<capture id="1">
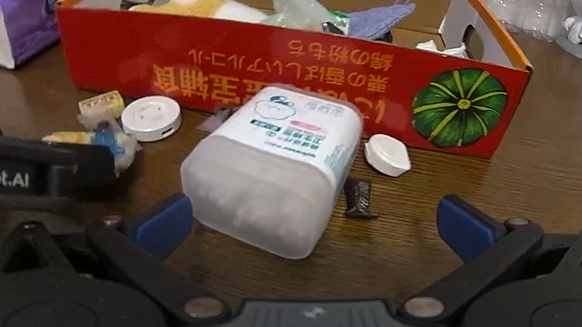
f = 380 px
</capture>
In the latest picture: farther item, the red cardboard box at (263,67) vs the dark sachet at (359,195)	red cardboard box
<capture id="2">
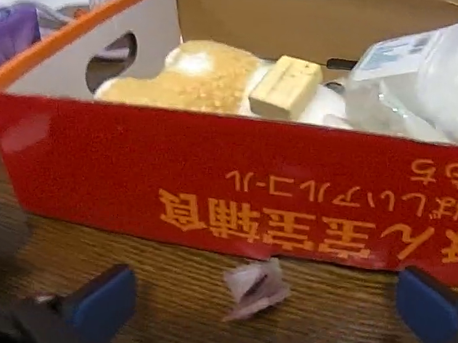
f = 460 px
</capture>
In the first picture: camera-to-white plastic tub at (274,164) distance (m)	0.160
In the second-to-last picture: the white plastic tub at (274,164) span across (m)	0.066
